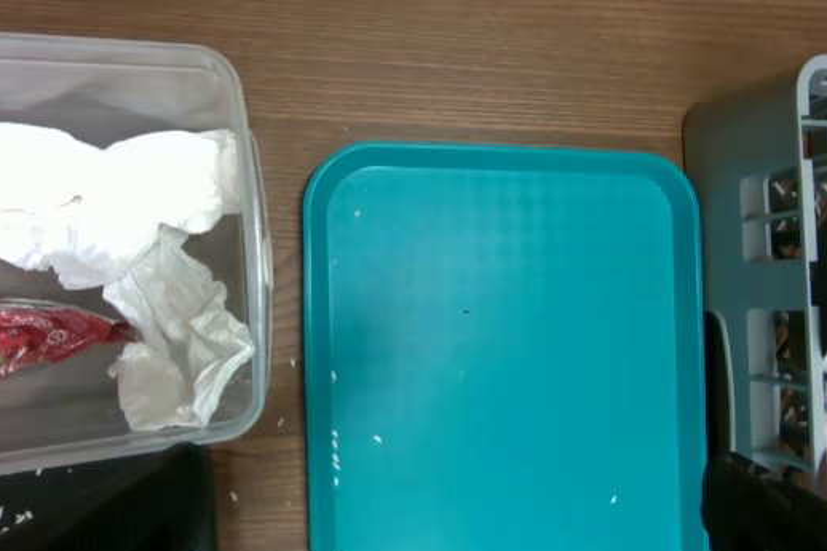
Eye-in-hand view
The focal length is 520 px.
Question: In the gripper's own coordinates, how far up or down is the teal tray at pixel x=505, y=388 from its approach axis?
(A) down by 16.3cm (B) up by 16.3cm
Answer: A

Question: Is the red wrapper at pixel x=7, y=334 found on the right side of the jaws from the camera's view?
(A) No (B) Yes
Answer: A

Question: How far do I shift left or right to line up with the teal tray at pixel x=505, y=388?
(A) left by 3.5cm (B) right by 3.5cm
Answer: B

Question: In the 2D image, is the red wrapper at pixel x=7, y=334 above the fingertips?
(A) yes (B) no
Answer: A

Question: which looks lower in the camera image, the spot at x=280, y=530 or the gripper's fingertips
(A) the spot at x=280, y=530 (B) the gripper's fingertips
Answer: A

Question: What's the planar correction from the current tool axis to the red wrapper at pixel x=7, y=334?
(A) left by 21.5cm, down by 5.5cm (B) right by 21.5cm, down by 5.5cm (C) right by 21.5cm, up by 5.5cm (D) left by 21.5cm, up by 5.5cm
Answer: A

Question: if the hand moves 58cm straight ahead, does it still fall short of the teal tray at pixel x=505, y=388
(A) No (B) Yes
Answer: A

